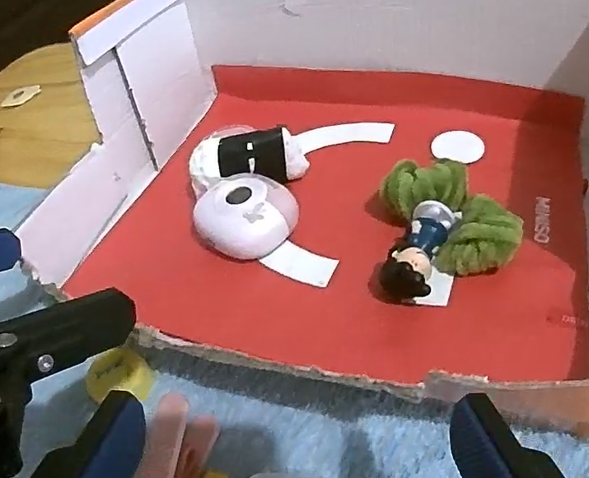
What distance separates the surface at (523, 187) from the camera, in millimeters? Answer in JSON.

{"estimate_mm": 258}

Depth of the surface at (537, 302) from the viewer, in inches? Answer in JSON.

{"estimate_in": 8.0}

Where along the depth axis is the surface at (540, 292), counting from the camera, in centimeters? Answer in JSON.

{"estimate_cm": 20.6}

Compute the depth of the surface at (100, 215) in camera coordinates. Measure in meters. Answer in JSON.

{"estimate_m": 0.282}

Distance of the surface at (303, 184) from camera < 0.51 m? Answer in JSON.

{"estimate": true}

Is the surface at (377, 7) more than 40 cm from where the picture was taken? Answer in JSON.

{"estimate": false}

